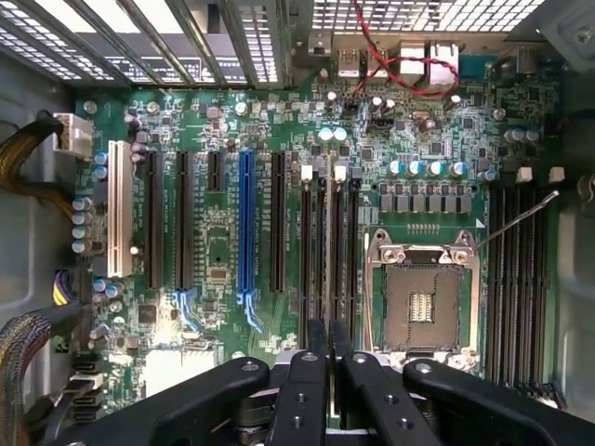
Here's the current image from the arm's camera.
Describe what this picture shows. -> A black robotic gripper reaches over a computer motherboard with expansion slots, memory slots and an empty processor socket inside an open metal case.
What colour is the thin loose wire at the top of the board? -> The thin loose wire is red.
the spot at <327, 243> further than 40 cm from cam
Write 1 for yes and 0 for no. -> 0
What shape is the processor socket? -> Roughly square
